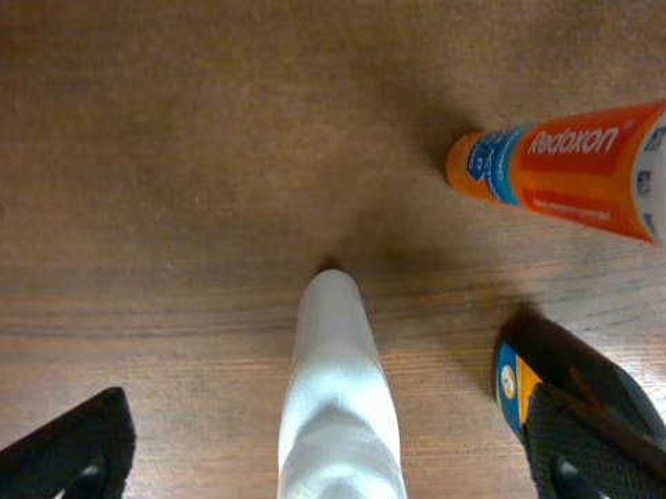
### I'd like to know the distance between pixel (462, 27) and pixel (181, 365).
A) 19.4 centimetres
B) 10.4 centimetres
A

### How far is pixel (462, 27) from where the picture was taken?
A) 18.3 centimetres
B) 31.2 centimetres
A

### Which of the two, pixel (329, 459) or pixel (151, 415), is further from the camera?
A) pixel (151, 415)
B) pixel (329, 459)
A

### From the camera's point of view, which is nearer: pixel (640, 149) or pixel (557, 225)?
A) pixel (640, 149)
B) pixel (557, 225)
A

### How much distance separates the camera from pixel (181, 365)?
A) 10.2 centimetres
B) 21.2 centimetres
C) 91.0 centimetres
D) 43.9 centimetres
B

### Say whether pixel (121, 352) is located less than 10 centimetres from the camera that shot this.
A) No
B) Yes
A

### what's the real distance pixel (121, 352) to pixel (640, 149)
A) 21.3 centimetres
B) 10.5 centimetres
A

